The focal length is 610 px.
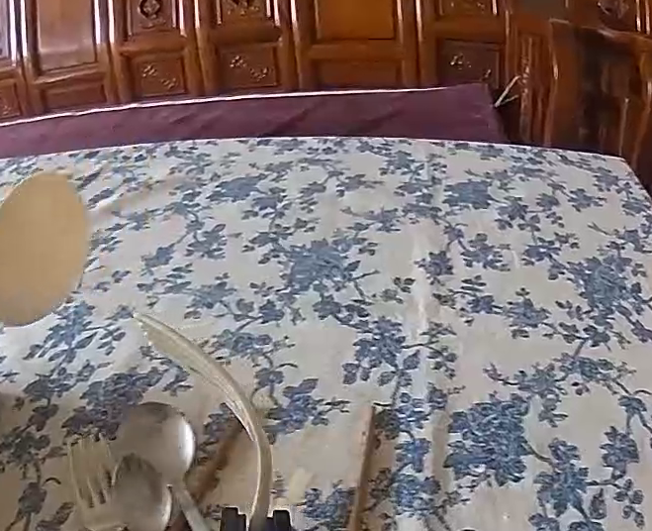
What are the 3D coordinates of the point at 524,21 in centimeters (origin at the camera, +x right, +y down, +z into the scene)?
(35.0, -43.5, 97.0)

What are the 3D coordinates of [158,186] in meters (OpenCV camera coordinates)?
(-0.178, -0.089, 0.642)

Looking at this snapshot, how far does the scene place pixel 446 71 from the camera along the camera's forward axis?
126.8cm

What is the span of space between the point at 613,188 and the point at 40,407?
57.9cm

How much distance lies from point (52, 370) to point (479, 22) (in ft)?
3.763

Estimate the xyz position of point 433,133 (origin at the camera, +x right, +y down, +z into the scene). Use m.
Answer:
(0.186, -0.230, 1.025)

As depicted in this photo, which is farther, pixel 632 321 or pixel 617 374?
pixel 632 321

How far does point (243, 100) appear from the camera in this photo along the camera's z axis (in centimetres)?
126.2

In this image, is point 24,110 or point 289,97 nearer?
point 289,97

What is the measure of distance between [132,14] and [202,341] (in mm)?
1201

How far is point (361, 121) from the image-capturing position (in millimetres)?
1085

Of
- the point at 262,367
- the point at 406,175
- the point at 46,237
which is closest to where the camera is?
the point at 46,237

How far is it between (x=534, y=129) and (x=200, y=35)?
2.620 ft

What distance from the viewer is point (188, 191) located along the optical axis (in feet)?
2.055

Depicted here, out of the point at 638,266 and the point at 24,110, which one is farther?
the point at 24,110

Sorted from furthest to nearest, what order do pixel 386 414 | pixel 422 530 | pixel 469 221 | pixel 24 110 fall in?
1. pixel 24 110
2. pixel 469 221
3. pixel 386 414
4. pixel 422 530

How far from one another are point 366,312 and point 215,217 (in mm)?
208

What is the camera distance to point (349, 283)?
18.13 inches

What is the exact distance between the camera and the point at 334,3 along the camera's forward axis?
1.262 metres

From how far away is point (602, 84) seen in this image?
0.858 m

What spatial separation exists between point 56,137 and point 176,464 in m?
1.109

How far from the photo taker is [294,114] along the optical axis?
3.768 ft

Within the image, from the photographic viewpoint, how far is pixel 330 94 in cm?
125.0
